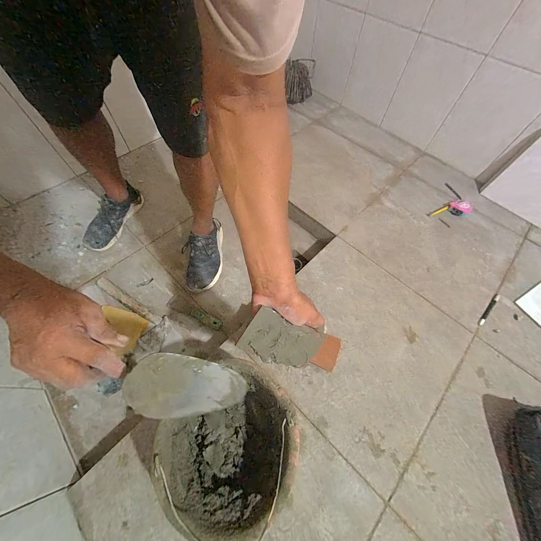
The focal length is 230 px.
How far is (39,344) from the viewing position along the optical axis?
25.1cm

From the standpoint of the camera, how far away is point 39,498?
0.42m

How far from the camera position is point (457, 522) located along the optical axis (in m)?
0.47

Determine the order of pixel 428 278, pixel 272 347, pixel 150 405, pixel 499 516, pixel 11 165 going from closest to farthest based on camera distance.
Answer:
pixel 150 405, pixel 272 347, pixel 499 516, pixel 428 278, pixel 11 165

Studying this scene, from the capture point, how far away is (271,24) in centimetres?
18.8

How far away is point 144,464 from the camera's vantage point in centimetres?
49.8

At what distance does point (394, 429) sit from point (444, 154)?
3.562ft

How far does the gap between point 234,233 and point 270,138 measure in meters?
0.62

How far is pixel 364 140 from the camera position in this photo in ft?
3.58

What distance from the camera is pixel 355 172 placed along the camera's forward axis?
940 millimetres

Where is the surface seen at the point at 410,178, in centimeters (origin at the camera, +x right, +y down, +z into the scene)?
(56.4, -37.2, 94.3)

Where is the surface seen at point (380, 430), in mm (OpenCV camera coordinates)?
(253, 368, 538)

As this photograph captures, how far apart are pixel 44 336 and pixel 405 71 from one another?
1.31 metres

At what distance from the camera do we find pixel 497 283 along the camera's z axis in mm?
711

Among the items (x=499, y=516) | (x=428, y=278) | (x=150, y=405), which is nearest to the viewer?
(x=150, y=405)

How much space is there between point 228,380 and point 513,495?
0.68 metres

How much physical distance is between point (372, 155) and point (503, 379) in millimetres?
879

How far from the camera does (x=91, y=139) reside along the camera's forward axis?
23.74 inches

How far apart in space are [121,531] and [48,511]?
0.13 metres

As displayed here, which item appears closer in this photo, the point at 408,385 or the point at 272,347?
the point at 272,347

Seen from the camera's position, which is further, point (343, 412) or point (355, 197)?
point (355, 197)

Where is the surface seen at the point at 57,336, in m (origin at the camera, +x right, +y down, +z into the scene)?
(-0.231, 0.072, 0.253)

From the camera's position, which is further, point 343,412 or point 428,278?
point 428,278
